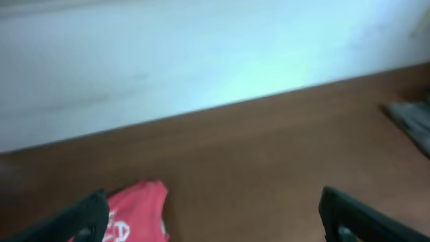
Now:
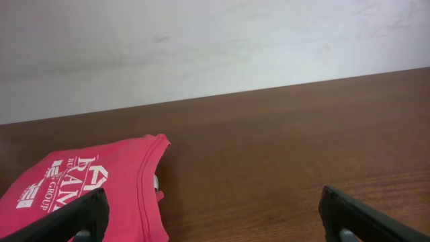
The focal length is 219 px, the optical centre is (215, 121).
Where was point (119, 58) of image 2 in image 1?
[102, 93]
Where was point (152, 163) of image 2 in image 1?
[157, 212]
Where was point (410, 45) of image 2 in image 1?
[361, 56]
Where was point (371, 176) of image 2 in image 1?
[302, 205]
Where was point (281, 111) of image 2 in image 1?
[249, 133]
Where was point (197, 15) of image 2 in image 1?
[173, 53]
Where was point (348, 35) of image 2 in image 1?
[310, 54]
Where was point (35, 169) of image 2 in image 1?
hidden
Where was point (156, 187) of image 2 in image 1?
[163, 232]
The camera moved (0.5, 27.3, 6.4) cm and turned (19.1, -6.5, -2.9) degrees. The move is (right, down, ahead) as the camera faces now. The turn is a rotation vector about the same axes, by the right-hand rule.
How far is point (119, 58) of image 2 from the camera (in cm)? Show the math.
In image 1: (102, 93)
Lens distortion: small
With the camera's turn undone = (102, 93) rotated by (-19.1, 6.5, 2.9) degrees = (131, 162)
Parallax in y = 162 - 58 = 104 px
Pixels from centre = 162 - 121 = 41 px
Depth = (focal length * move down - pixels from centre * move ahead) / parallax = (219 * 27.3 - 41 * 6.4) / 104 = (5978.7 - 262.4) / 104 = 5716.3 / 104 = 55.0 cm
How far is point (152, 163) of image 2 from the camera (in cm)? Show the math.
In image 1: (157, 212)
Lens distortion: small
With the camera's turn undone = (157, 212) rotated by (-19.1, 6.5, 2.9) degrees = (166, 308)
Parallax in y = 308 - 163 = 145 px
Pixels from centre = 308 - 121 = 187 px
Depth = (focal length * move down - pixels from centre * move ahead) / parallax = (219 * 27.3 - 187 * 6.4) / 145 = (5978.7 - 1196.8) / 145 = 4781.9 / 145 = 33.0 cm
